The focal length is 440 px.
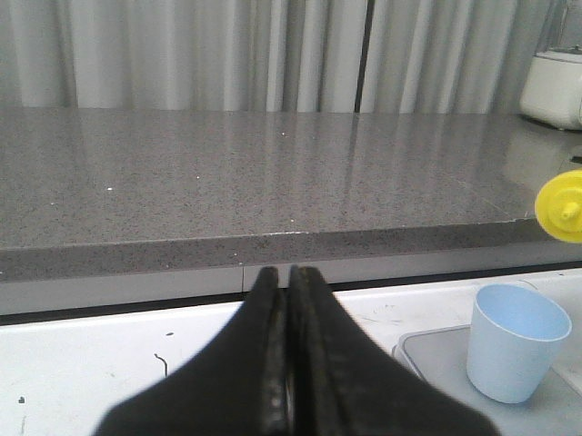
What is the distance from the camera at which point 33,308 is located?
0.510 metres

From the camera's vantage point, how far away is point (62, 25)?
99.3 centimetres

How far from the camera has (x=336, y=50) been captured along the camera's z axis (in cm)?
115.4

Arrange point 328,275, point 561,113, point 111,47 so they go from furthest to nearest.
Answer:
point 561,113 → point 111,47 → point 328,275

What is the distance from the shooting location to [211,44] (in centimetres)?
108.6

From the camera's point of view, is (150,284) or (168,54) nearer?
(150,284)

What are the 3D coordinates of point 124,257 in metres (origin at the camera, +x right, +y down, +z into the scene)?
(-0.188, 0.067, 0.503)

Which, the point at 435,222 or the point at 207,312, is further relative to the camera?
the point at 435,222

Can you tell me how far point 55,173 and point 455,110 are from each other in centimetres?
108.5

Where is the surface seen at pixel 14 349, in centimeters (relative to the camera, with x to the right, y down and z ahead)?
(-28.9, 15.8, 46.8)

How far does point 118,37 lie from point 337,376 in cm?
110.9

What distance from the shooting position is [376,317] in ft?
1.826

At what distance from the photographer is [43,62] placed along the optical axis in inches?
39.36

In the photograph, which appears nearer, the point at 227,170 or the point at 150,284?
the point at 150,284

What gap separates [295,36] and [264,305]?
3.665ft

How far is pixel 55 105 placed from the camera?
1054mm

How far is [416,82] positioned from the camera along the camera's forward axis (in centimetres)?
122.3

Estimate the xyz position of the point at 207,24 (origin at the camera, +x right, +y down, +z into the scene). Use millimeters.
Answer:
(-201, -416, 1071)

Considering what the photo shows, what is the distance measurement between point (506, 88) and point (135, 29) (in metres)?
1.029

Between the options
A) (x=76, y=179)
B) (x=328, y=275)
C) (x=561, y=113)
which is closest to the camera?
(x=328, y=275)

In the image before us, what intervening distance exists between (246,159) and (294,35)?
486mm

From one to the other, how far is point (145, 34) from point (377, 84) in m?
0.603

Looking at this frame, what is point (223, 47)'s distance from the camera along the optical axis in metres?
1.076
